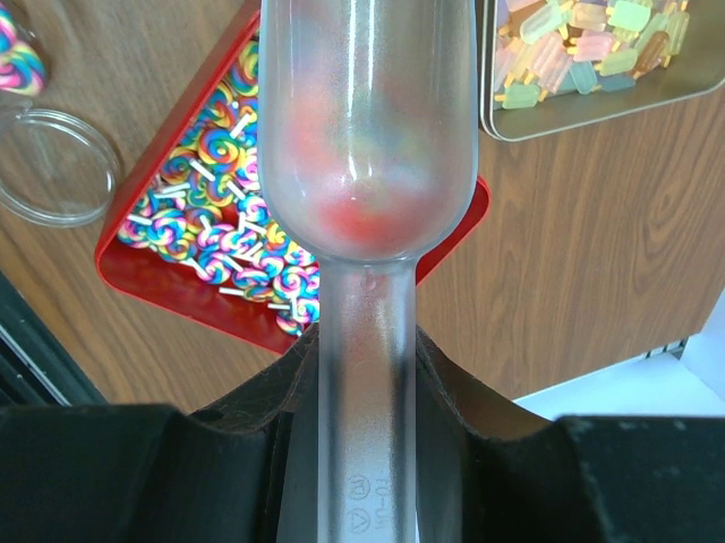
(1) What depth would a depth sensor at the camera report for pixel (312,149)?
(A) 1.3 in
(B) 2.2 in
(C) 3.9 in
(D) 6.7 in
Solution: (C)
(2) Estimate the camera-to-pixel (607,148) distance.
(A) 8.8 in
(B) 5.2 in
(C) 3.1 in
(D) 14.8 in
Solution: (D)
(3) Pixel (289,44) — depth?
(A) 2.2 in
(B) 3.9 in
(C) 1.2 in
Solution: (B)
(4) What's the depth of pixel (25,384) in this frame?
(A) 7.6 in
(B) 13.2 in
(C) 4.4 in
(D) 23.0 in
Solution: (B)
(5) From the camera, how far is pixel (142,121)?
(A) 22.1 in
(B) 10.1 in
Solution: (B)
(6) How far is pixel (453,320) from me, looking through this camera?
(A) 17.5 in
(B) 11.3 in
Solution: (A)
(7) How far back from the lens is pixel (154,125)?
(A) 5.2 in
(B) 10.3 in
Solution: (B)
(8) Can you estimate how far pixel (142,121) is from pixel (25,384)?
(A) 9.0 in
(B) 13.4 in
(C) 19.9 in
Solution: (A)
